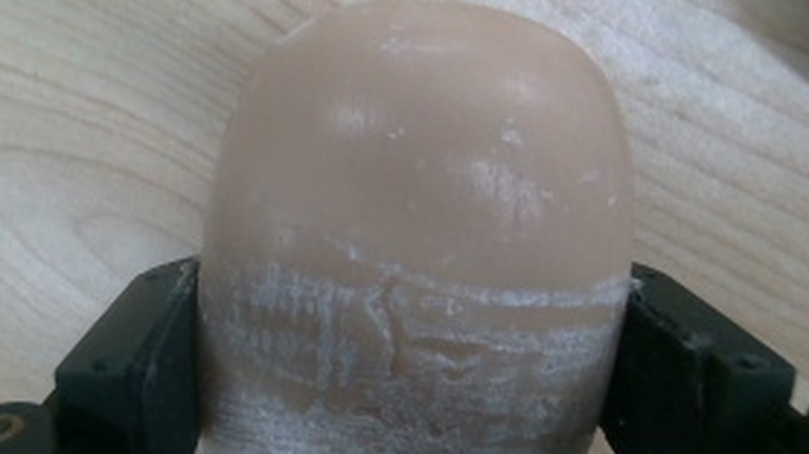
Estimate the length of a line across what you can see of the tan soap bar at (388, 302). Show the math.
Actual size ~ 5.4 cm
Edge pixels: (198, 271), (614, 340)
Apparent size = sqrt((614 - 198)**2 + (340 - 271)**2) = 422 px
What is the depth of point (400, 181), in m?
0.069
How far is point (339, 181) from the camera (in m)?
0.070
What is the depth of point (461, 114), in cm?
6.9
